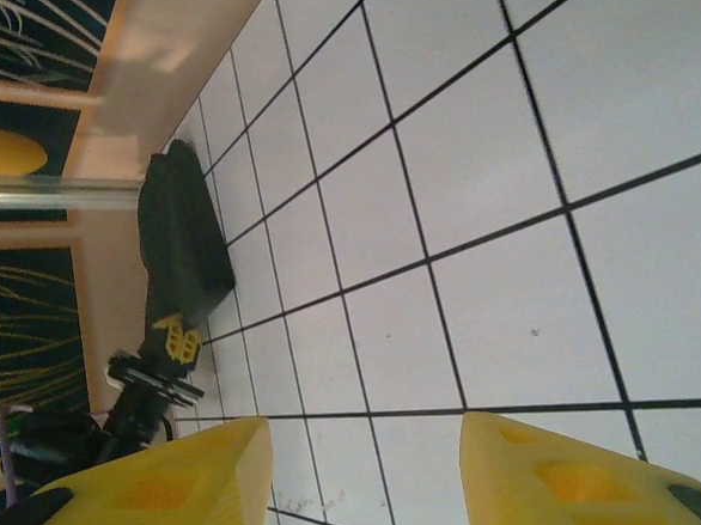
direct distance the surface at (x=605, y=333)–the surface at (x=110, y=352): 0.771m
nearest pick (the surface at (x=578, y=144), the surface at (x=306, y=475)): the surface at (x=578, y=144)
the surface at (x=560, y=22) distance from the surface at (x=578, y=144): 0.062m
distant one of the surface at (x=538, y=499), the surface at (x=524, y=384): the surface at (x=524, y=384)
